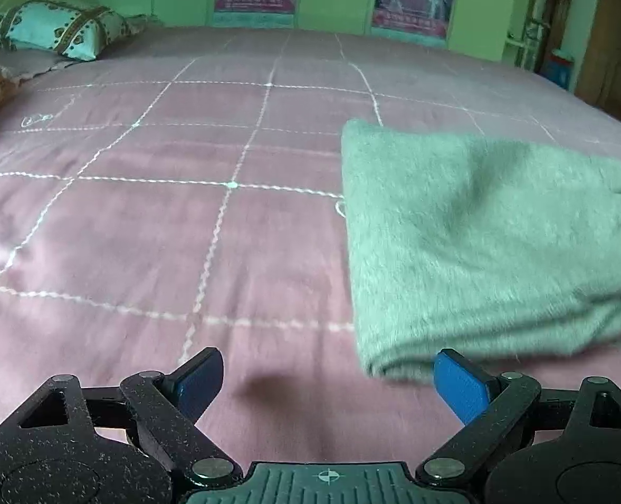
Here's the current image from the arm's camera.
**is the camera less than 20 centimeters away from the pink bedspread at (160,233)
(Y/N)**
N

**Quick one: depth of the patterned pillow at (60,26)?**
About 65 centimeters

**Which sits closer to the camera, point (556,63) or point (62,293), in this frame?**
Point (62,293)

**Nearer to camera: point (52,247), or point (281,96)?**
Point (52,247)

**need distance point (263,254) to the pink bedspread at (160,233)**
About 9 centimeters

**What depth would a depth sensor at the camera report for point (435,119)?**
About 61 centimeters

